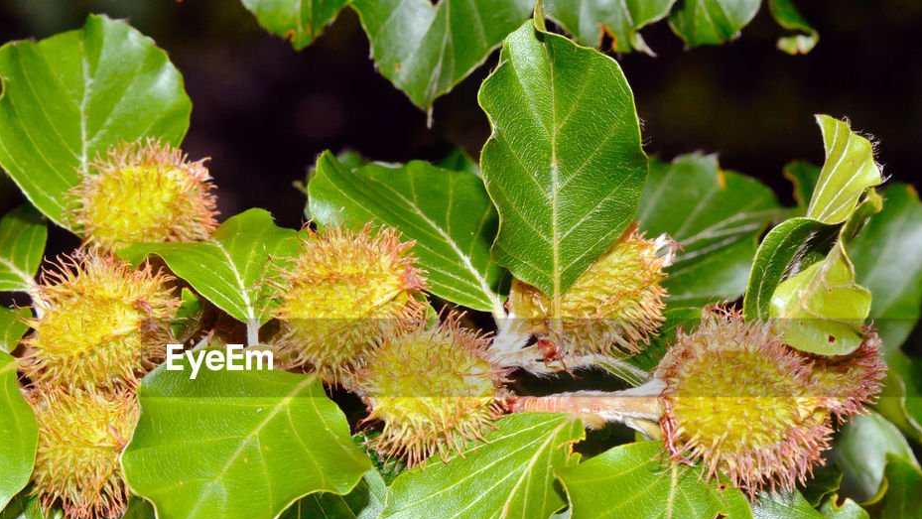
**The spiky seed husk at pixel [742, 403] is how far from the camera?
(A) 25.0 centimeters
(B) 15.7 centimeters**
(B) 15.7 centimeters

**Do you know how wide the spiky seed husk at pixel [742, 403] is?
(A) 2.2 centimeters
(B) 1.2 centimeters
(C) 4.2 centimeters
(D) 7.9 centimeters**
(A) 2.2 centimeters

